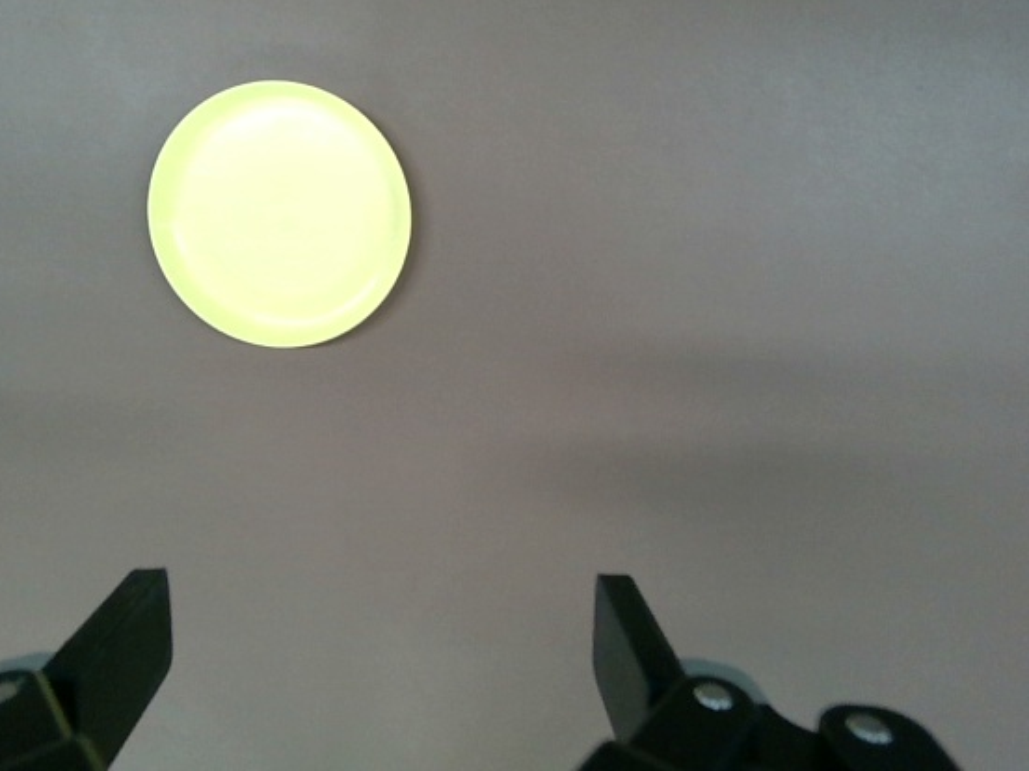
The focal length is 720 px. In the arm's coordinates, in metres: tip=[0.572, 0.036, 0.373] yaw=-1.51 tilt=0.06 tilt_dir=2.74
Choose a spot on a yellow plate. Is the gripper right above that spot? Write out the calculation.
Yellow plate: pixel (278, 192)
Going straight down, the gripper lands at: (431, 324)
Gap right in the image ≈ -0.107 m
Gap up in the image ≈ 0.097 m
Image right, in the arm's axes = (cos(yaw), sin(yaw)) = (cos(-1.51), sin(-1.51)) = (0.061, -0.998)
Image up, in the arm's axes = (-sin(yaw), cos(yaw)) = (0.998, 0.061)
Move = gap right * image right + gap up * image up = -0.107 * (0.061, -0.998) + 0.097 * (0.998, 0.061) = (0.090, 0.113) m
Goal = tip + move = (0.572, 0.036) + (0.090, 0.113) = (0.662, 0.149) m
Length of the move = sqrt(0.090^2 + 0.113^2) = 0.144 m
Lined up (within 0.02 m)? 0.144 >= 0.02, so no
